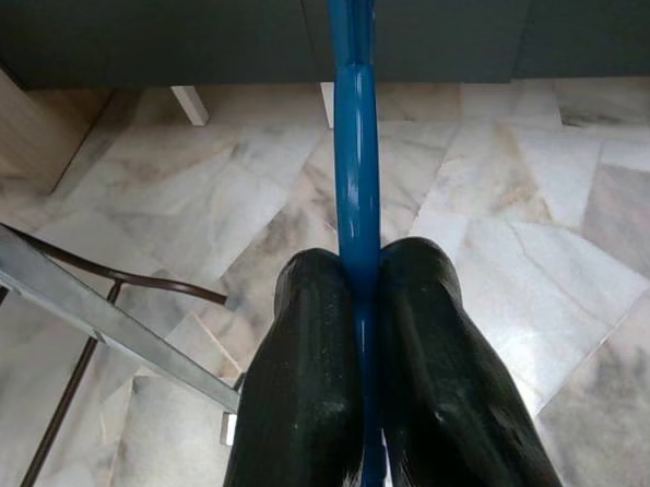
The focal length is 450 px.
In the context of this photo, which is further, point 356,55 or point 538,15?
point 538,15

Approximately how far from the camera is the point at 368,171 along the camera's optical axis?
90mm

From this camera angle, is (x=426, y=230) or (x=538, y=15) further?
(x=426, y=230)

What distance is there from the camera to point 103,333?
30.4cm

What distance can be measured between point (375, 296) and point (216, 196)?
1.040 m

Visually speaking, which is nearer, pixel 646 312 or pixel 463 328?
pixel 463 328

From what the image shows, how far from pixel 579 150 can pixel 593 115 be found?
0.107 m

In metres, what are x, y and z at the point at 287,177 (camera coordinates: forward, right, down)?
(1.071, -0.089, -0.159)

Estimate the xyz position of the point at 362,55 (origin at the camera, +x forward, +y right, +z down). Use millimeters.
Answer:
(89, 8, -38)

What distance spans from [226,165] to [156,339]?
81.7cm

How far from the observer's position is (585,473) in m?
0.681

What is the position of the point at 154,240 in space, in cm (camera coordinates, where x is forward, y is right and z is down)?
(104.8, -40.0, -0.6)

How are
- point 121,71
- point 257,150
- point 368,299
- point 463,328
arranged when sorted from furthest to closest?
point 257,150 > point 121,71 > point 368,299 > point 463,328

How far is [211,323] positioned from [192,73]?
523 millimetres

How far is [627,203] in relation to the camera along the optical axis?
34.60 inches

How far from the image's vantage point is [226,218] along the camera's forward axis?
1043 millimetres

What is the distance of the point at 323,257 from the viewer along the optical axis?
0.276 feet

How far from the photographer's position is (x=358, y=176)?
0.294 ft

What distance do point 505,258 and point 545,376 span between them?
0.231 meters

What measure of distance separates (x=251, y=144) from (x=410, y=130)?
0.401 metres

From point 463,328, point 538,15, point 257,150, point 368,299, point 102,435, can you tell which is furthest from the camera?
point 257,150

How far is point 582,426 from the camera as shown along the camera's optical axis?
712 millimetres

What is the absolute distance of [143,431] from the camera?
82.8 centimetres
